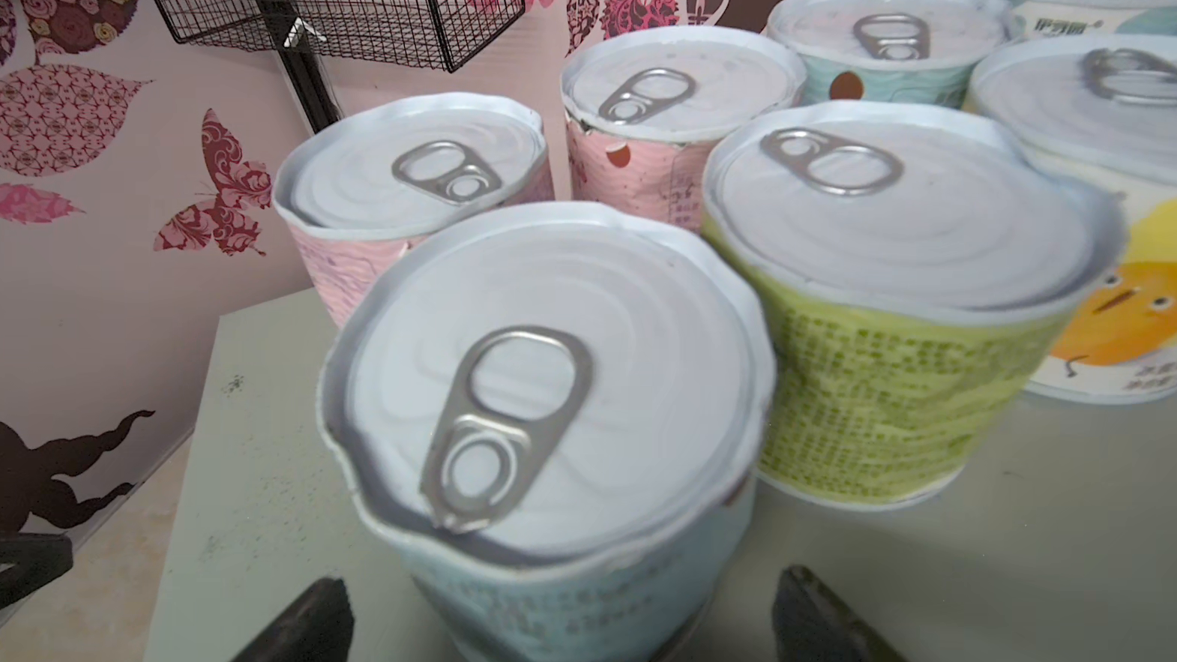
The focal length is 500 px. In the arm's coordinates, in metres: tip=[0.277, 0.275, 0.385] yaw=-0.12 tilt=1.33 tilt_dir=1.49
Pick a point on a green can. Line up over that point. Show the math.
Green can: at (922, 259)
Spot straight below the gripper: (554, 596)
Offset right in the image ≈ 0.073 m
Offset up in the image ≈ 0.037 m
Image right, in the arm's axes = (cos(yaw), sin(yaw)) = (cos(-0.12), sin(-0.12)) = (0.993, -0.120)
Image up, in the arm's axes = (-sin(yaw), cos(yaw)) = (0.120, 0.993)
Move = offset right × image right + offset up × image up = 0.073 × (0.993, -0.120) + 0.037 × (0.120, 0.993) = (0.077, 0.028) m
Target = tip + move = (0.277, 0.275) + (0.077, 0.028) = (0.354, 0.303) m
Distance to move = √(0.077² + 0.028²) = 0.082 m
Already lined up (within 0.02 m)? 0.082 ≥ 0.02, so no
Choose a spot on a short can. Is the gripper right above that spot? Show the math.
Short can: at (892, 43)
Spot straight below the gripper: (554, 596)
Offset right in the image ≈ 0.113 m
Offset up in the image ≈ 0.131 m
Image right, in the arm's axes = (cos(yaw), sin(yaw)) = (cos(-0.12), sin(-0.12)) = (0.993, -0.120)
Image up, in the arm's axes = (-sin(yaw), cos(yaw)) = (0.120, 0.993)
Move = offset right × image right + offset up × image up = 0.113 × (0.993, -0.120) + 0.131 × (0.120, 0.993) = (0.128, 0.117) m
Target = tip + move = (0.277, 0.275) + (0.128, 0.117) = (0.405, 0.392) m
Distance to move = √(0.128² + 0.117²) = 0.173 m
Lined up (within 0.02 m)? 0.173 ≥ 0.02, so no
